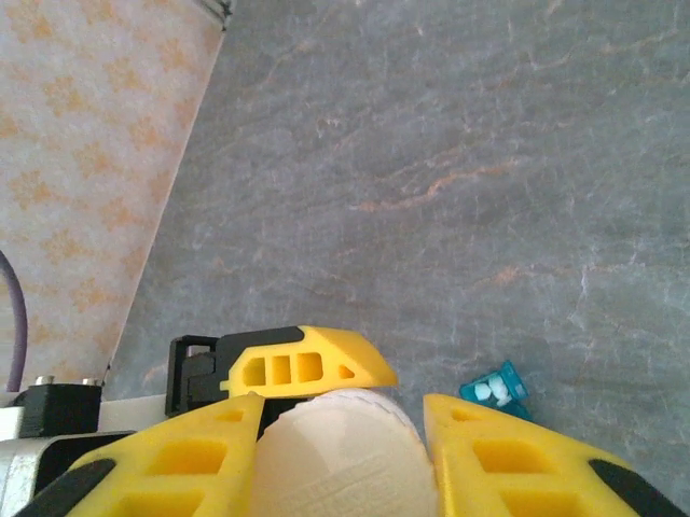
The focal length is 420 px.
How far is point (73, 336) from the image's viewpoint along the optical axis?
69.2cm

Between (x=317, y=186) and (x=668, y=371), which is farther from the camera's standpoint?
(x=317, y=186)

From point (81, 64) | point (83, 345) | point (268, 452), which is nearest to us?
point (268, 452)

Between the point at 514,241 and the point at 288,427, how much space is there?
0.324m

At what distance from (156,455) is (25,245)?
70.0cm

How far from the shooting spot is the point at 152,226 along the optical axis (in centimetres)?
75.0

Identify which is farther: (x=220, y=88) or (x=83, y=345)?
(x=83, y=345)

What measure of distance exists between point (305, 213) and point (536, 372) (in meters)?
0.302

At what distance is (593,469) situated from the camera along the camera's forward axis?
0.061 m

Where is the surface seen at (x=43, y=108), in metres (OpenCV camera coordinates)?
(-0.430, -0.207, 0.587)

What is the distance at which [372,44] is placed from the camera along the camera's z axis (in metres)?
0.505

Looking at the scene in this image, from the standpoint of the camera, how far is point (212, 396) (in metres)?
0.183

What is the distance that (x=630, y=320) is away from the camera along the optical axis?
310mm

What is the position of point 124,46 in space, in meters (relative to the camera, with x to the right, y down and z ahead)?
(-0.349, -0.323, 0.648)

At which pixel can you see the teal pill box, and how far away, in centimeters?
(495,389), 34.2 centimeters

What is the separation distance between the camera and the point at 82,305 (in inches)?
27.20

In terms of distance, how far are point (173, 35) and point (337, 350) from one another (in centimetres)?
73.9

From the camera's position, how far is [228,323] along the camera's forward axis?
54.3cm

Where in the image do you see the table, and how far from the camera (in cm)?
(453,163), 41.6 cm
